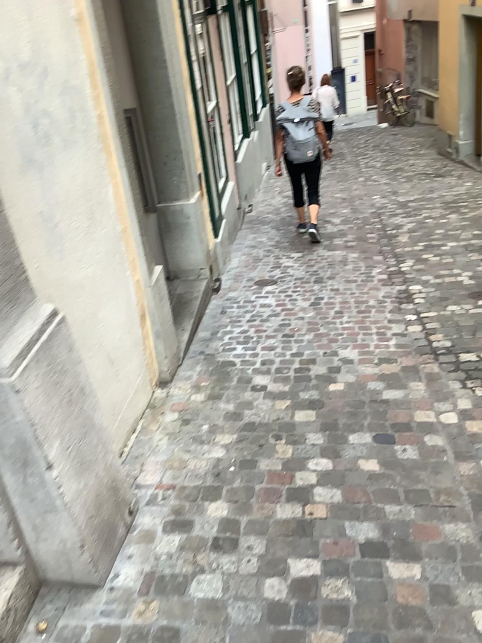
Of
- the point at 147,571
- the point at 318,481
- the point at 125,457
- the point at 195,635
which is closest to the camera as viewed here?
the point at 195,635

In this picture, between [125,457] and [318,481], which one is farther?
[125,457]

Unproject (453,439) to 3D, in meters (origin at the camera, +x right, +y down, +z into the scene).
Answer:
(0.88, 0.49, 2.67)

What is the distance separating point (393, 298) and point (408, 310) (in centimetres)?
25

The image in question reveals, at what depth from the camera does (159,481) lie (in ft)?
8.21

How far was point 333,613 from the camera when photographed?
5.97ft

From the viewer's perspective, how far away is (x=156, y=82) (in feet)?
13.9

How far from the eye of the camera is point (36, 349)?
1800 mm

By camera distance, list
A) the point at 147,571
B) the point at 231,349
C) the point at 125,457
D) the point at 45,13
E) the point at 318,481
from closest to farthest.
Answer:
the point at 147,571 < the point at 45,13 < the point at 318,481 < the point at 125,457 < the point at 231,349

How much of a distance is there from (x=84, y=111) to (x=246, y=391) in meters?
1.50

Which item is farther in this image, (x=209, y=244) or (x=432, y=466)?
(x=209, y=244)

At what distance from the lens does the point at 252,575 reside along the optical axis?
198 cm

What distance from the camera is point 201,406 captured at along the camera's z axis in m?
3.08

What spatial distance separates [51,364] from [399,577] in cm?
122

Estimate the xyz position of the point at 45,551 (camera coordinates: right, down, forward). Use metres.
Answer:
(-0.62, 0.72, 1.99)

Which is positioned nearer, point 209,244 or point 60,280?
point 60,280

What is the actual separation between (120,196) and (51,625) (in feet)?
5.65

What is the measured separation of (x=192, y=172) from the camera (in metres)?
4.45

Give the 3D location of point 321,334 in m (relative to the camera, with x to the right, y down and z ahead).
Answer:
(0.48, 0.08, 3.82)

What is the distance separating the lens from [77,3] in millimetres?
2403

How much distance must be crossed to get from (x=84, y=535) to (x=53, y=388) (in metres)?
0.51

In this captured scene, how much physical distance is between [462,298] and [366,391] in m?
1.47

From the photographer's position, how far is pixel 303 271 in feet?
16.4
